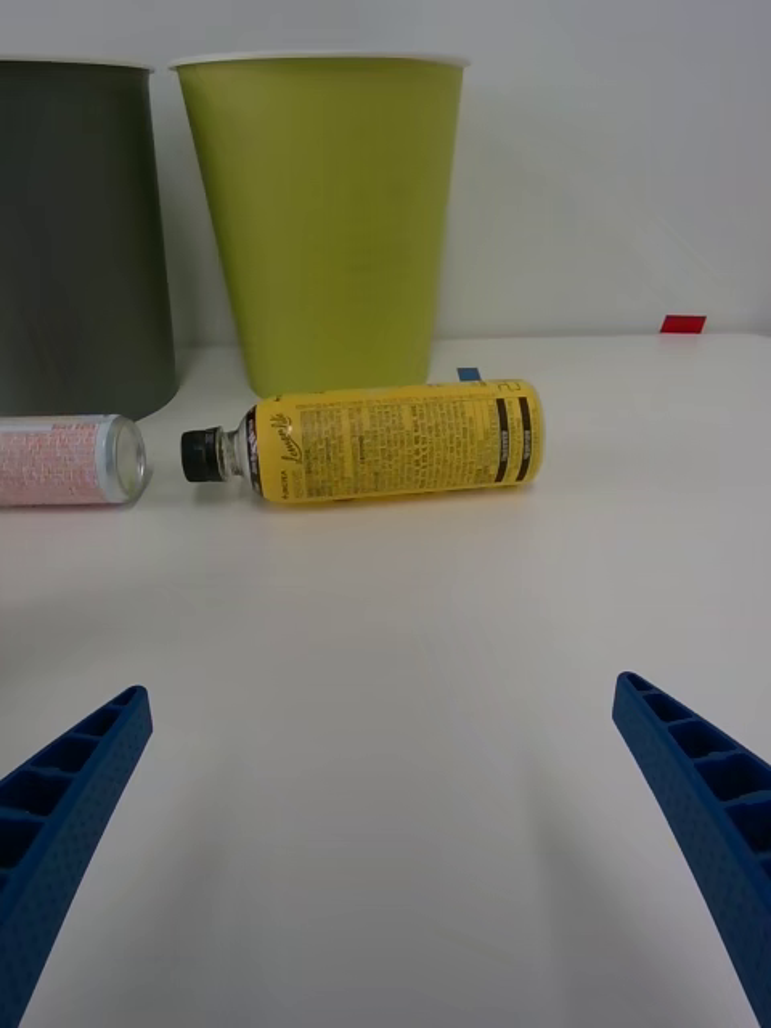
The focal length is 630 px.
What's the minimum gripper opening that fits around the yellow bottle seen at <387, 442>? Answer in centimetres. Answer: 6.3 centimetres
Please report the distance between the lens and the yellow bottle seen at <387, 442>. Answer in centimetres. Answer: 34.6 centimetres
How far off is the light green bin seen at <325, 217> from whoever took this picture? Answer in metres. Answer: 0.409 metres
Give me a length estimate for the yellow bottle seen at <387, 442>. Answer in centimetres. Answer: 20.3 centimetres
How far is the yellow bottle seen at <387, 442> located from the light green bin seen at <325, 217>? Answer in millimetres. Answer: 171 millimetres
